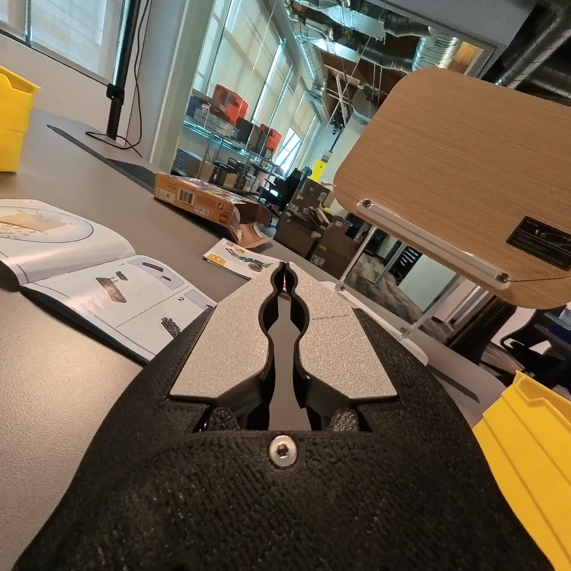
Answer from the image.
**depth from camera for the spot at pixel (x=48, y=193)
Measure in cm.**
29.0 centimeters.

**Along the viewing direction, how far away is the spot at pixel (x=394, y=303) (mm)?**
3570 millimeters.

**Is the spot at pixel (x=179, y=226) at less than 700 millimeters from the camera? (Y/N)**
Y.

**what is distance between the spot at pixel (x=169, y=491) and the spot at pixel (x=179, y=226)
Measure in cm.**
40.3 centimeters.

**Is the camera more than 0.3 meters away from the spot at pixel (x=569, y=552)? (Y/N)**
N.

